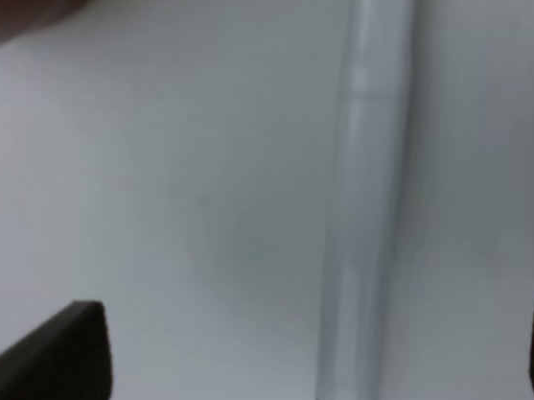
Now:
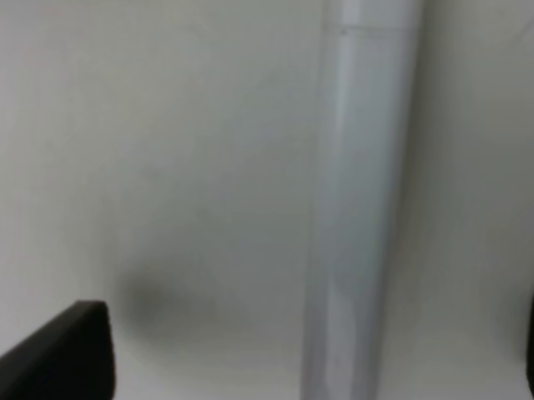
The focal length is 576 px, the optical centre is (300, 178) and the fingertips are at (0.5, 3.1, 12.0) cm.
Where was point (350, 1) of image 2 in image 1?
[358, 74]
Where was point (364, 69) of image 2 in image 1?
[368, 123]
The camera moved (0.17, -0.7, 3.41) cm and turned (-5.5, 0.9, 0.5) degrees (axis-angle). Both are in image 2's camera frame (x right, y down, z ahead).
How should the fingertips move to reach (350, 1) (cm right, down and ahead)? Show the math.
In image 1: (358, 74)
Lens distortion: small, but the parallax is too slight for a reliable depth
Depth by eye: about 10.3 cm
Right of the camera = (x - centre x) * depth / focal length = (350 - 300) * 10.3 / 576 = 0.9 cm
Down from the camera = (y - centre y) * depth / focal length = (1 - 178) * 10.3 / 576 = -3.2 cm
Offset = (right, down, depth) - fingertips = (0.9, -3.2, 10.3) - (0.5, 3.1, 12.0) = (0.4, -6.3, -1.7) cm
Between the fingers? no
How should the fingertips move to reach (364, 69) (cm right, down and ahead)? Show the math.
In image 1: (368, 123)
Lens distortion: small
Corrected for the turn = (368, 123) rotated by (5.5, -0.9, -0.5) degrees = (359, 66)
Disparity in x = 359 - 364 = -5 px, too small to triangulate
Depth by eye: about 10.5 cm
Right of the camera = (x - centre x) * depth / focal length = (364 - 300) * 10.5 / 576 = 1.2 cm
Down from the camera = (y - centre y) * depth / focal length = (69 - 178) * 10.5 / 576 = -2.0 cm
Offset = (right, down, depth) - fingertips = (1.2, -2.0, 10.5) - (0.5, 3.1, 12.0) = (0.7, -5.1, -1.5) cm
Between the fingers? no
